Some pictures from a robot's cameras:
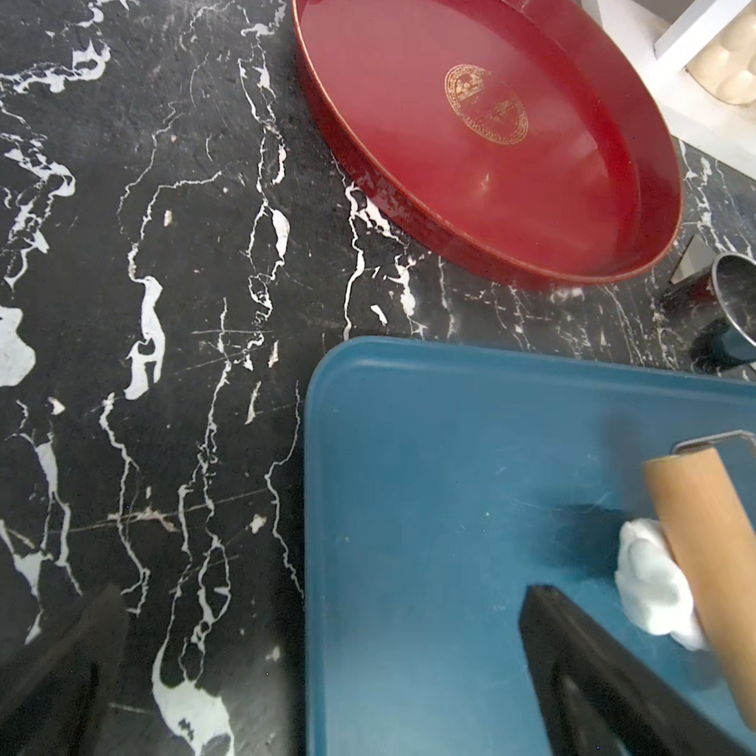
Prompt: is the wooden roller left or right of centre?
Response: Right

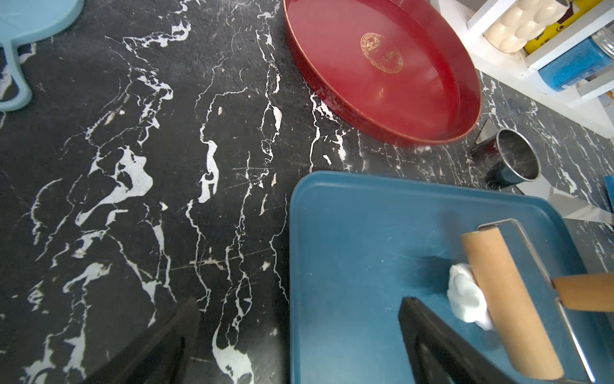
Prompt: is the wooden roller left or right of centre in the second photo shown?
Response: Right

